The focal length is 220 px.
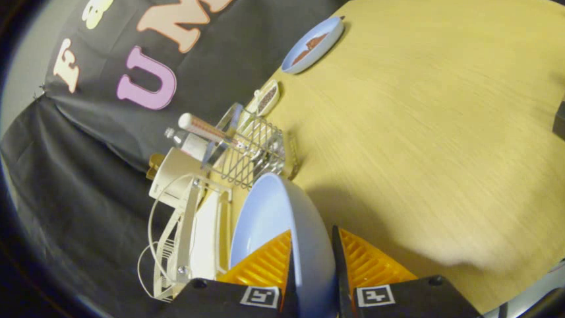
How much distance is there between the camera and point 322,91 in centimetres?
34.0

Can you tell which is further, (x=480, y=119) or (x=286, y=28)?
(x=286, y=28)

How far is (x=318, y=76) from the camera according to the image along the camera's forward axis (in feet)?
1.263

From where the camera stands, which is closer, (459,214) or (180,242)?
(459,214)

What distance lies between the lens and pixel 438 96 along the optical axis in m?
0.159

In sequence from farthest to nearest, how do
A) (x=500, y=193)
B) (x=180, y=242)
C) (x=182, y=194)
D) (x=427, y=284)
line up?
(x=182, y=194), (x=180, y=242), (x=500, y=193), (x=427, y=284)

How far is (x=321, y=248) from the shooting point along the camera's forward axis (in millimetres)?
102

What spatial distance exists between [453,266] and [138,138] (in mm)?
1214

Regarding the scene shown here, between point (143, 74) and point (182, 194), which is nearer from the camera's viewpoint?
point (182, 194)

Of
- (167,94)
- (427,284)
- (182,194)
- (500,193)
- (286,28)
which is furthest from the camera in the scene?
(167,94)

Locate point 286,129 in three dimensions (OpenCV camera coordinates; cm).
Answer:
(0.6, -5.7, 36.6)

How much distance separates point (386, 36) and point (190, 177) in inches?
25.24

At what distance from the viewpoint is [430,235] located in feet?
0.372

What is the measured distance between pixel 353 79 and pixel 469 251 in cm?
29.1

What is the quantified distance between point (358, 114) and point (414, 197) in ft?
0.458

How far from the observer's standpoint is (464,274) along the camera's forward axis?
0.254 ft

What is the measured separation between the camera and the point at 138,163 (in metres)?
1.003

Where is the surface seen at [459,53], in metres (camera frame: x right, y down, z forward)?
(0.191, -0.135, 0.150)

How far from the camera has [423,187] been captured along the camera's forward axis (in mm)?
137

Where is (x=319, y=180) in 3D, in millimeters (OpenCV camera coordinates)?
(40, 27, 235)

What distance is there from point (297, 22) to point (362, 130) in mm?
684

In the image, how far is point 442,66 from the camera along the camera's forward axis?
0.167 m

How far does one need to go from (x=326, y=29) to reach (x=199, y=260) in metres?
0.679
